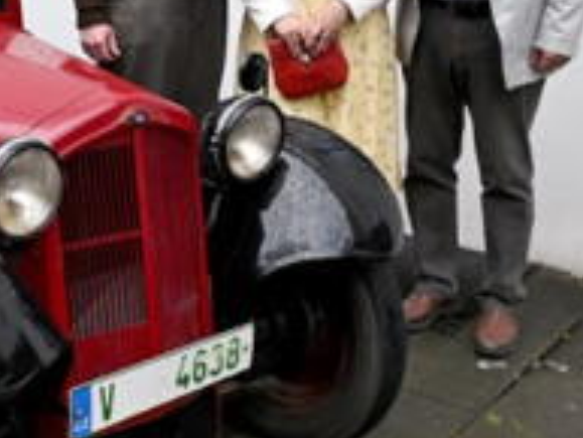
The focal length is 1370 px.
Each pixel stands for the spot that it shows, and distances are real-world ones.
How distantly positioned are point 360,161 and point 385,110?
2.28 feet

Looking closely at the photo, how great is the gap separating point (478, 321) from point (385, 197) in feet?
3.83

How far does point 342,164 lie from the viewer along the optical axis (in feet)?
11.6

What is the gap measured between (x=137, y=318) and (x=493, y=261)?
1.82m

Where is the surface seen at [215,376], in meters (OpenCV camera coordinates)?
(-0.17, 0.35, 3.09)

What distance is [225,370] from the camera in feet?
10.2

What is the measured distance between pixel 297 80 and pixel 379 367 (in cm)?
103

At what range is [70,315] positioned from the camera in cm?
288

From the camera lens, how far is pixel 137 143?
295 centimetres

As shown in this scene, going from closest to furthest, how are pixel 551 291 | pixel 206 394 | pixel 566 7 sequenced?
pixel 206 394 → pixel 566 7 → pixel 551 291

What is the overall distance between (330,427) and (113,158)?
3.52ft

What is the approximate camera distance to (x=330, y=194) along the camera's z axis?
3.43m

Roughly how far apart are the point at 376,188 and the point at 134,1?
1258 millimetres

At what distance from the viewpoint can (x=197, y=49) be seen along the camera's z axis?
4.44 metres

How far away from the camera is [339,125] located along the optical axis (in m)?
4.21

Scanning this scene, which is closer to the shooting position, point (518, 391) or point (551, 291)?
point (518, 391)

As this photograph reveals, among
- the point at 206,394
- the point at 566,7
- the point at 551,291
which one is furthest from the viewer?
the point at 551,291

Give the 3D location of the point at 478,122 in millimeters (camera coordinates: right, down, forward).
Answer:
(588, -309, 4418)

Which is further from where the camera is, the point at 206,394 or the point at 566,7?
the point at 566,7

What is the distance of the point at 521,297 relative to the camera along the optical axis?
4.52 m

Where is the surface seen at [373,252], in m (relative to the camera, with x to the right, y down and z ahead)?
(0.20, 0.08, 3.38)

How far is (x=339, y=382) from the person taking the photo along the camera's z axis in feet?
11.8
